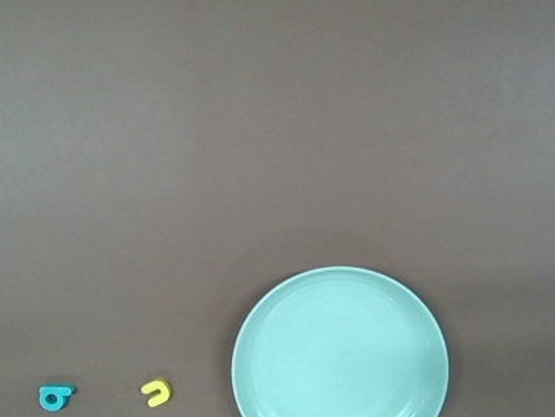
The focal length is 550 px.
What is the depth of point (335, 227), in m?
0.51
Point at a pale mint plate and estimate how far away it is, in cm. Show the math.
Position in the image: (342, 352)
Edge pixels: (232, 370), (447, 370)
Apparent span = 447 - 232 = 215 px
Real span ≈ 19.7 cm
Distance from the camera = focal length * real span / apparent span = 550 * 19.7 / 215 = 50.4 cm
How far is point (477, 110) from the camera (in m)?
0.50
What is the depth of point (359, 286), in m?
0.51
